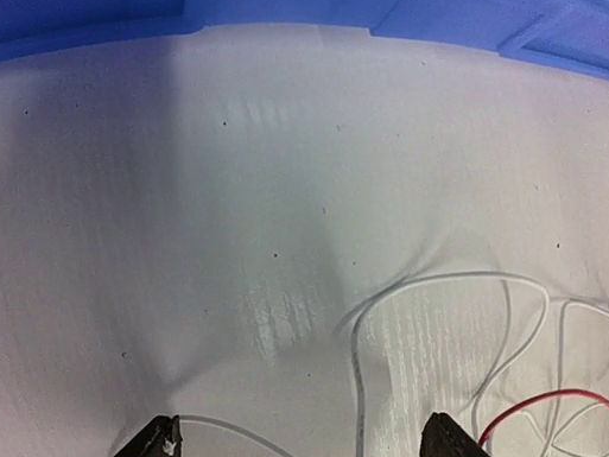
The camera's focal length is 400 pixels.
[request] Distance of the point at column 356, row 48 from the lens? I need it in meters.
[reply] Maybe 0.114 meters.
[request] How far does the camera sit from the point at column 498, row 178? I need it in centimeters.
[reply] I'd estimate 12.5 centimeters.
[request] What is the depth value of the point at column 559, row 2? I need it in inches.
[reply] 2.8 inches or so.
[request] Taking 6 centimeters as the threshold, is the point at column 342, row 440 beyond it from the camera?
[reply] yes
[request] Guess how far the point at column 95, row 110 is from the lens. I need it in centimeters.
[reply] That's 9.5 centimeters.
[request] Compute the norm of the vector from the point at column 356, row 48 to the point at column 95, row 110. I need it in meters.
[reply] 0.078 meters or so.
